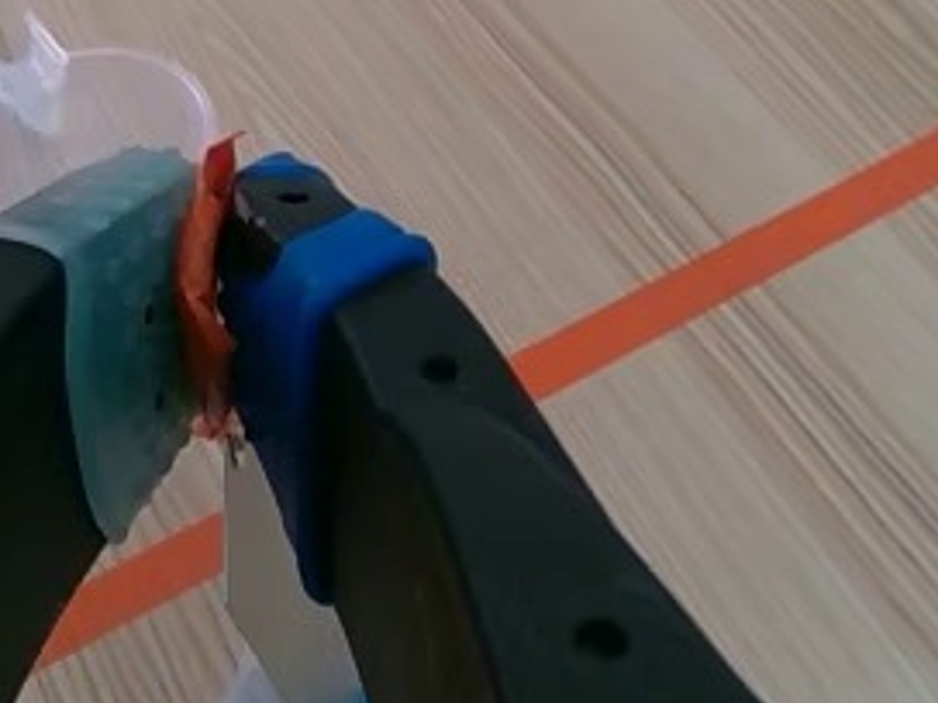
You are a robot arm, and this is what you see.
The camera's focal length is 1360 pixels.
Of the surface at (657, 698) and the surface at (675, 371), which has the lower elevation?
surface at (675, 371)
